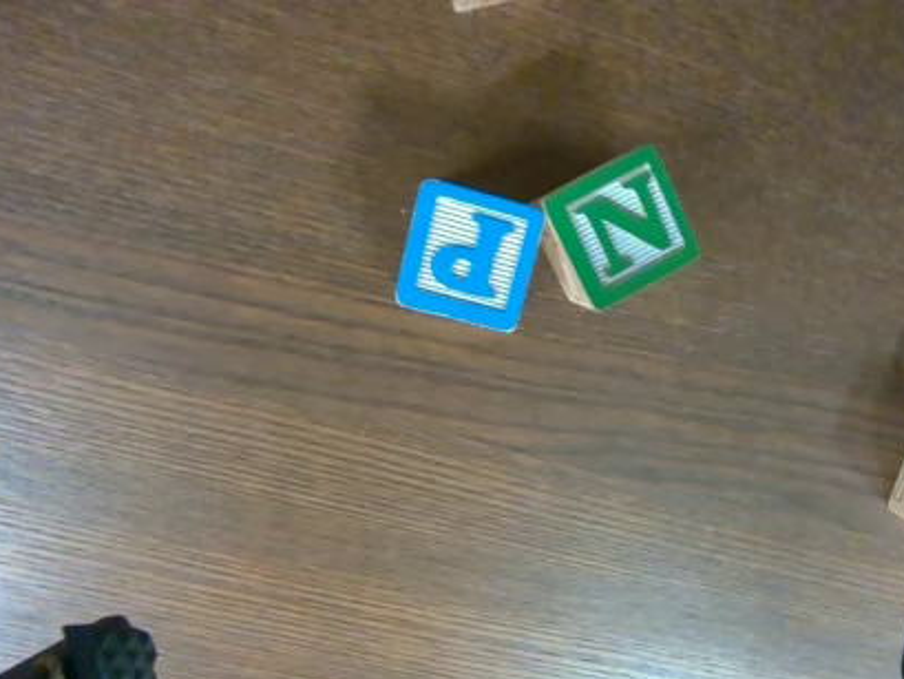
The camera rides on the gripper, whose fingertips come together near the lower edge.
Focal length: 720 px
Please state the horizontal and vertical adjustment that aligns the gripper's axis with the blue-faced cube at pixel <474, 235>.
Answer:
It's 0.7 cm left and 3.2 cm up.
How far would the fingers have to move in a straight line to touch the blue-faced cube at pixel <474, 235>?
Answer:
10.3 cm, roughly.
